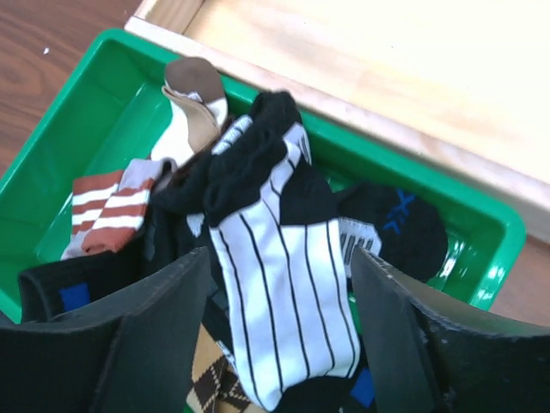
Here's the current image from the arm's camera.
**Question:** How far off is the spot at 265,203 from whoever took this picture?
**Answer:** about 19.1cm

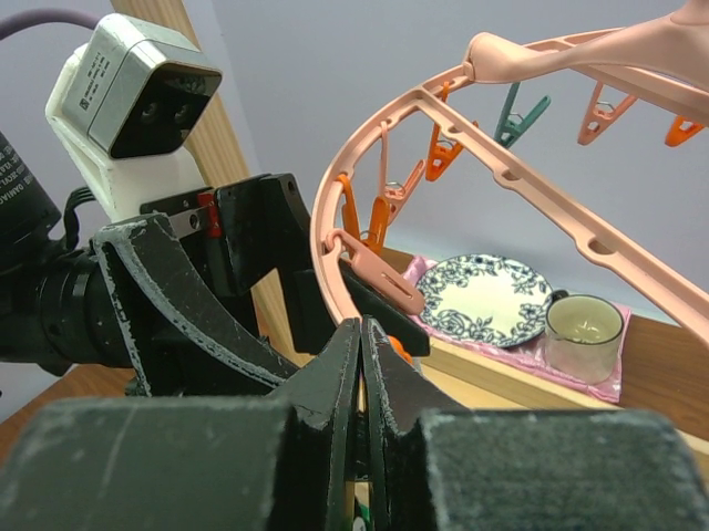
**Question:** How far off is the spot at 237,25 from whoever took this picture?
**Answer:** about 81.5cm

